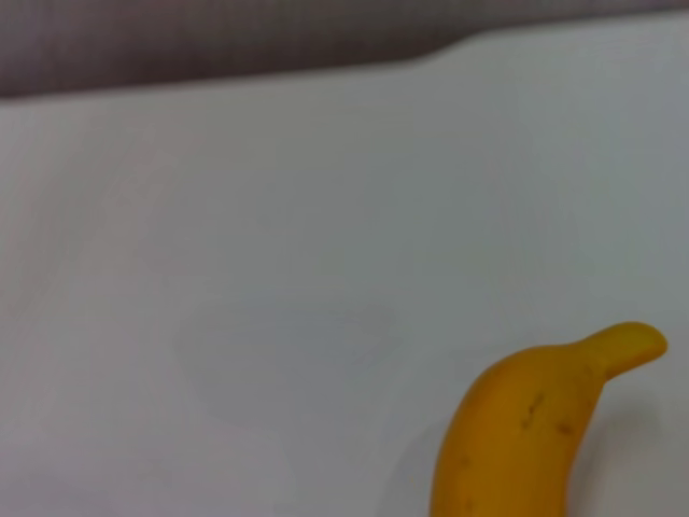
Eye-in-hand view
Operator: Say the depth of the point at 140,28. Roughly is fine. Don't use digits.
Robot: forty-eight centimetres
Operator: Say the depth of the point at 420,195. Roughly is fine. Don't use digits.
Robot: thirty-four centimetres
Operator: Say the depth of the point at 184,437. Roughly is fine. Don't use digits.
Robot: twenty-seven centimetres
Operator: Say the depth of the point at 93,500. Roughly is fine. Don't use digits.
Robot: twenty-six centimetres
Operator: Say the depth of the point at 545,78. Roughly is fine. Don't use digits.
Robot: thirty-nine centimetres
